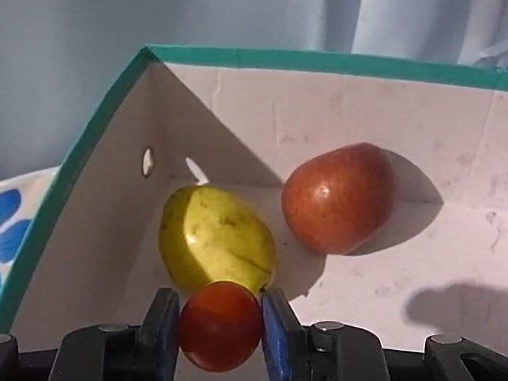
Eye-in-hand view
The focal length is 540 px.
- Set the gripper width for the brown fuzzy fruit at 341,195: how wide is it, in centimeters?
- 6.5 centimeters
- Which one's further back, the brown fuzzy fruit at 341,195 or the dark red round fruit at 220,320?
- the brown fuzzy fruit
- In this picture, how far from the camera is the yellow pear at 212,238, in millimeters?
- 269 millimeters
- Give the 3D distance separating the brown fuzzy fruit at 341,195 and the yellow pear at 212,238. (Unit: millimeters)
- 71 millimeters
